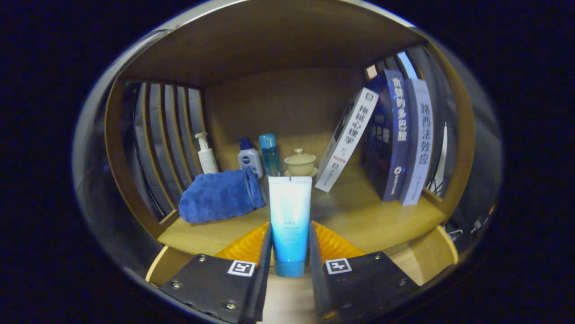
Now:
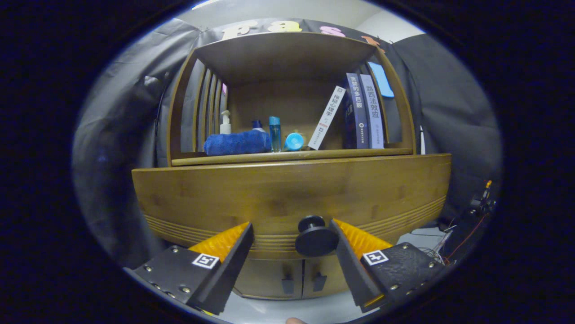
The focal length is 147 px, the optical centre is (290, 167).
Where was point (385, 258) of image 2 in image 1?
on the gripper
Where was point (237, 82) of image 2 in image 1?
[210, 80]
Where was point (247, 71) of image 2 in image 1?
[217, 68]
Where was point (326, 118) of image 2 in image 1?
[344, 147]
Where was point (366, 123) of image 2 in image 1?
[405, 167]
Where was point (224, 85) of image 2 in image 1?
[193, 91]
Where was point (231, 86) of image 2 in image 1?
[204, 87]
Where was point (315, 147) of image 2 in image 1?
[325, 189]
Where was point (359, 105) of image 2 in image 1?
[402, 136]
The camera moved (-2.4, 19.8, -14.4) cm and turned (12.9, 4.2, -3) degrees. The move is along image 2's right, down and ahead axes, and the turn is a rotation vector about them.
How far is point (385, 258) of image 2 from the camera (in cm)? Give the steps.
In image 1: it moves with the camera, so can't triangulate
Depth by eye ≈ 5.9 cm
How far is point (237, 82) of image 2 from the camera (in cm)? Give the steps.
In image 1: (210, 80)
Lens distortion: too large to triangulate
Depth by eye ≈ 52.3 cm
